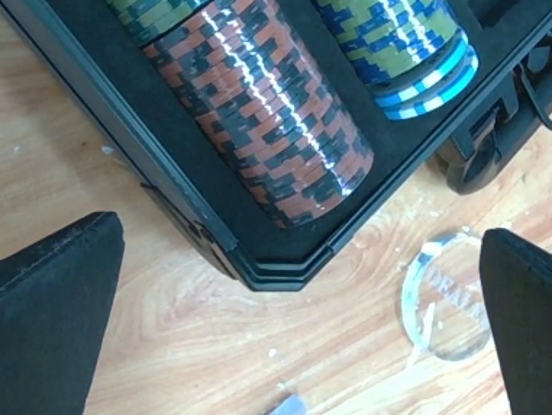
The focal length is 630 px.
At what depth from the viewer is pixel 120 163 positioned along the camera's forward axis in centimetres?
21.7

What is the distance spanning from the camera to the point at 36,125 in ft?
0.667

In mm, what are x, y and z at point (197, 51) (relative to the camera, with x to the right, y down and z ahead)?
(-20, -40, 160)

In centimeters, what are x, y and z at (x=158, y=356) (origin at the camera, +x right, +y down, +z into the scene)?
(-4.2, 5.3, 23.2)

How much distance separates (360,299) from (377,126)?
0.095 meters

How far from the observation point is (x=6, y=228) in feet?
0.669

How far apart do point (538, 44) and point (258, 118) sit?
148 millimetres

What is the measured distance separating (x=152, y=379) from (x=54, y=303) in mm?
127

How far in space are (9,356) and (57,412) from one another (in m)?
0.024

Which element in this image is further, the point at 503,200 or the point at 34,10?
the point at 503,200

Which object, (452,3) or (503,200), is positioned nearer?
(452,3)

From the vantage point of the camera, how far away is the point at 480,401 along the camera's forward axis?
12.18 inches

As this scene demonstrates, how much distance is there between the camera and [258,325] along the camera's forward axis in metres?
0.249

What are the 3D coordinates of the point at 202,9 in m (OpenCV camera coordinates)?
(-0.019, -0.050, 0.155)

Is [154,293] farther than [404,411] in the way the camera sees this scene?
No

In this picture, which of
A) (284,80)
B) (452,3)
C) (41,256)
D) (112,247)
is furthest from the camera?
(452,3)

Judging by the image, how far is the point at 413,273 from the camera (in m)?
0.279

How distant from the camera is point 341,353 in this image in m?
0.268

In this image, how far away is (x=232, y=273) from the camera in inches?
7.63

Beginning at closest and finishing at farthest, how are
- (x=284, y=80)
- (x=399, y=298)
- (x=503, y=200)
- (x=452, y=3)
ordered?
(x=284, y=80) → (x=452, y=3) → (x=399, y=298) → (x=503, y=200)

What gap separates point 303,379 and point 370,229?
0.067m

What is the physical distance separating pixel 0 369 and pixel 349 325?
0.189 m

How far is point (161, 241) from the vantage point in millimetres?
227
